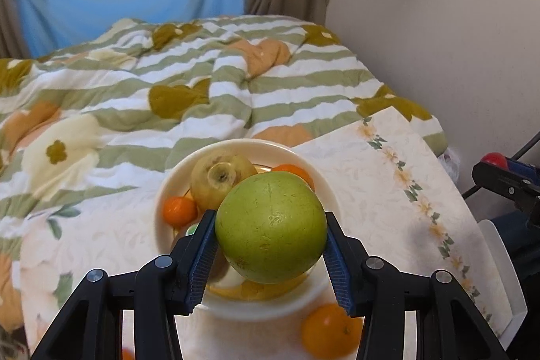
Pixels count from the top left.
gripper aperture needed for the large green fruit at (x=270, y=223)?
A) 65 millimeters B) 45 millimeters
B)

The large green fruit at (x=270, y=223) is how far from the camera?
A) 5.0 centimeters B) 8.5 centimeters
B)

